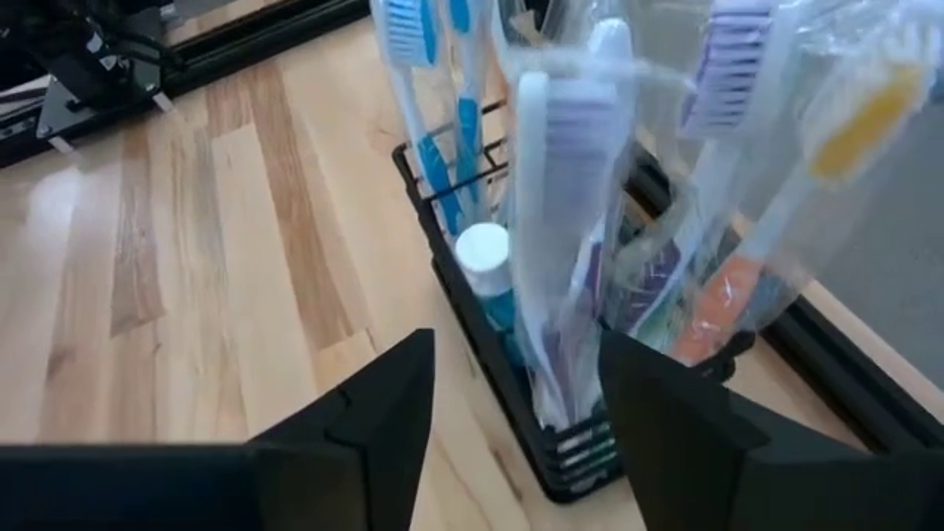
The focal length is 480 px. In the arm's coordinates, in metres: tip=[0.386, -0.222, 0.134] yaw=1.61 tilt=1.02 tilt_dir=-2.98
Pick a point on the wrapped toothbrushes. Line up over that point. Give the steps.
Wrapped toothbrushes: at (568, 192)
Where the gripper would land: (550, 480)
Offset right in the picture ≈ 0.015 m
Offset up in the picture ≈ 0.029 m
Picture right, in the arm's axes = (cos(yaw), sin(yaw)) = (cos(1.61), sin(1.61)) = (-0.039, 0.999)
Picture up, in the arm's axes = (-sin(yaw), cos(yaw)) = (-0.999, -0.039)
Move = offset right × picture right + offset up × picture up = 0.015 × (-0.039, 0.999) + 0.029 × (-0.999, -0.039) = (-0.030, 0.014) m
Target = tip + move = (0.386, -0.222) + (-0.030, 0.014) = (0.356, -0.208) m
Distance to move = √((-0.030)² + 0.014²) = 0.033 m
Lined up before the move (within 0.02 m)? 0.033 ≥ 0.02, so no
